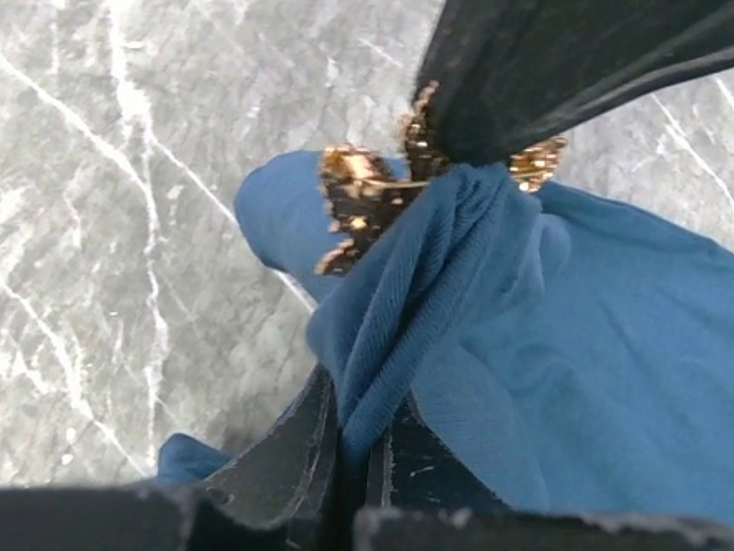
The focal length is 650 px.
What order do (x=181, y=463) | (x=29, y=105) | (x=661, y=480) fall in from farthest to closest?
1. (x=29, y=105)
2. (x=661, y=480)
3. (x=181, y=463)

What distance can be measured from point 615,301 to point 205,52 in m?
0.25

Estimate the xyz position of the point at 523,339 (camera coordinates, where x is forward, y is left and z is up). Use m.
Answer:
(0.315, -0.077, -0.031)

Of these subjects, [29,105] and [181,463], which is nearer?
[181,463]

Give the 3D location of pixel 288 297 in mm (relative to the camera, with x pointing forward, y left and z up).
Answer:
(315, 38, -11)

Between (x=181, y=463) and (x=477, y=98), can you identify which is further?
(x=181, y=463)

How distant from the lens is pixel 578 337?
12.67 inches

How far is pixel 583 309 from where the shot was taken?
326 mm

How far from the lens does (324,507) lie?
73mm

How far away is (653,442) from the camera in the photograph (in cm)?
31.1

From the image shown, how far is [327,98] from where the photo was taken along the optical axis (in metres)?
0.35

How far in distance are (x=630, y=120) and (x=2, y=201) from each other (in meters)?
0.33

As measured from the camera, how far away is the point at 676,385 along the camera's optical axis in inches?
12.65

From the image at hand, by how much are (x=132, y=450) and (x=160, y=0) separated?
23.2cm

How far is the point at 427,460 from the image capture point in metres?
0.09

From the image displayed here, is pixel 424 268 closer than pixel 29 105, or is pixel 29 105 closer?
pixel 424 268

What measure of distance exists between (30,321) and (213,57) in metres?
0.16

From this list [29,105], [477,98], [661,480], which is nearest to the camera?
[477,98]

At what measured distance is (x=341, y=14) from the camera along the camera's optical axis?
1.191 ft

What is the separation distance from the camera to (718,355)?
0.33m

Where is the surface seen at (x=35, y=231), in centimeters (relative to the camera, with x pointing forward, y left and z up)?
(31.1, 15.5, 2.0)

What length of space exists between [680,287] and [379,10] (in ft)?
0.73

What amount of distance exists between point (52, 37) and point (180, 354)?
177mm
